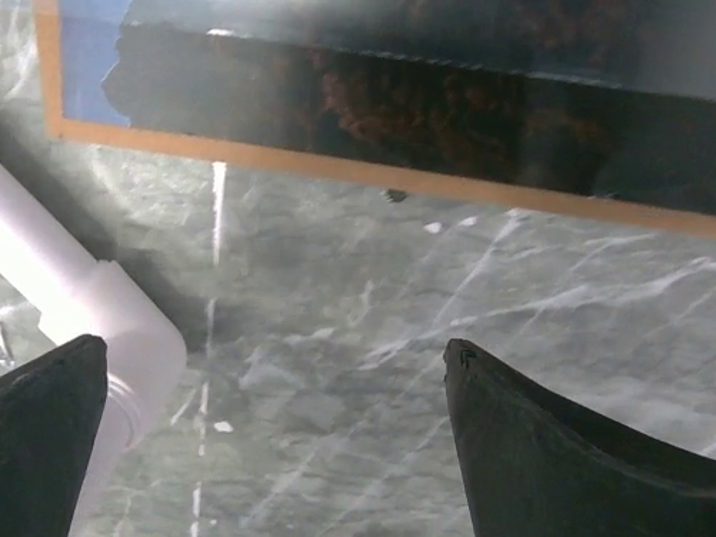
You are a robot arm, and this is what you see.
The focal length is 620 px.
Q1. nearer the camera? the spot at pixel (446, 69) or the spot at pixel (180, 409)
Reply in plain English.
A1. Weighing the spot at pixel (446, 69) against the spot at pixel (180, 409) for camera distance, the nearer is the spot at pixel (446, 69).

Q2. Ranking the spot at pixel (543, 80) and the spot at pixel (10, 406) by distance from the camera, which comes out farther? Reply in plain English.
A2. In terms of distance to the camera, between the spot at pixel (543, 80) and the spot at pixel (10, 406) the larger belongs to the spot at pixel (543, 80).

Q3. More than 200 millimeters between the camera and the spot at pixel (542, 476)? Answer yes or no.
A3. No

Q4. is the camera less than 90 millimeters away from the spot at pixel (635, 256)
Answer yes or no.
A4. No

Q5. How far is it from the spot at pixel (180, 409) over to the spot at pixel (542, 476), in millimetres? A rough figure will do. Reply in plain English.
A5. The distance of the spot at pixel (180, 409) from the spot at pixel (542, 476) is about 187 millimeters.

